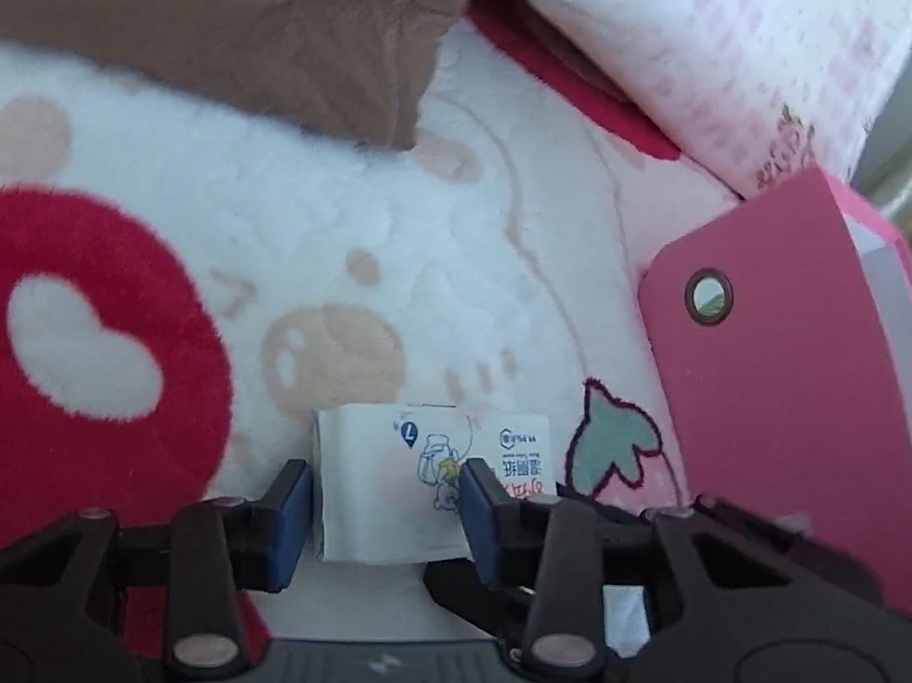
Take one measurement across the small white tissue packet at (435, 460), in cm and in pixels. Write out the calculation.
True span ≈ 4.0 cm
Opposite edges: (435, 405), (435, 560)
Span in the image = 560 - 405 = 155 px
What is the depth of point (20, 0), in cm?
12.6
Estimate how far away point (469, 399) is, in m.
0.195
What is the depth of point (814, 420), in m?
0.197
